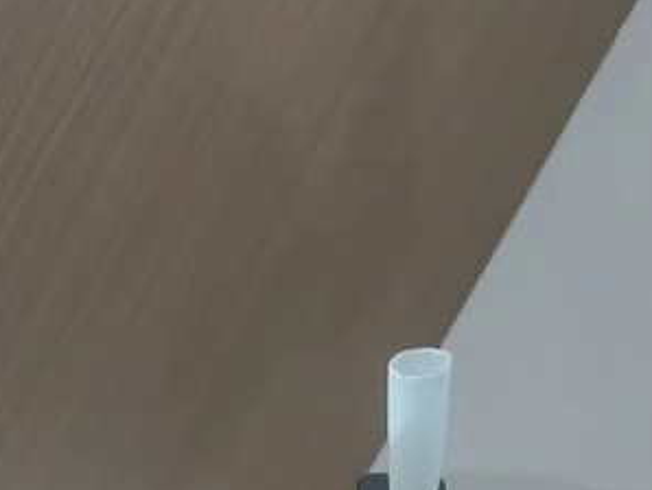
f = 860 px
Find the distance between the surface at [359, 467] and the camera.
a) 249.0 cm b) 73.2 cm c) 459.4 cm d) 135.0 cm
b)

Is the surface at [237, 27] nearer to the camera than the surface at [559, 9], or the other way round?
a) the surface at [559, 9] b) the surface at [237, 27]
b)

So how far away from us is the surface at [200, 261] in this picture?
a) 76.4 cm b) 26.1 cm c) 44.6 cm d) 15.2 cm
c)

Does the surface at [381, 346] or the surface at [47, 482] sit farther from the camera?
a) the surface at [381, 346] b) the surface at [47, 482]
a)

How far is the surface at [639, 1] from where the picture was taken?
a) 114.0 cm b) 69.4 cm c) 187.4 cm
b)

what is distance between the surface at [237, 27] and the surface at [381, 346]
a) 32.5 cm b) 15.6 cm
a)

